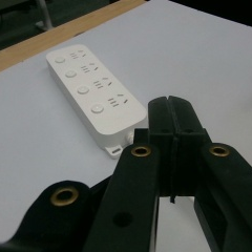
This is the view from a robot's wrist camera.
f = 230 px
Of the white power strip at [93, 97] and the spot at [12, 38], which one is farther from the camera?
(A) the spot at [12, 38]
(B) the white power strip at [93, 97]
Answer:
(A)
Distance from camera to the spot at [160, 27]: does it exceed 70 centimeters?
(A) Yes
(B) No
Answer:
(B)
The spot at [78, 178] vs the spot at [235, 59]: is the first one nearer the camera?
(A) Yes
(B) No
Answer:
(A)
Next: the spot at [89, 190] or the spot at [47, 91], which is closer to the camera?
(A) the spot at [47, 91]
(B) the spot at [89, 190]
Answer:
(B)
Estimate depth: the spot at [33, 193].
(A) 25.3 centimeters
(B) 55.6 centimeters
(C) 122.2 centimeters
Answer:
(A)
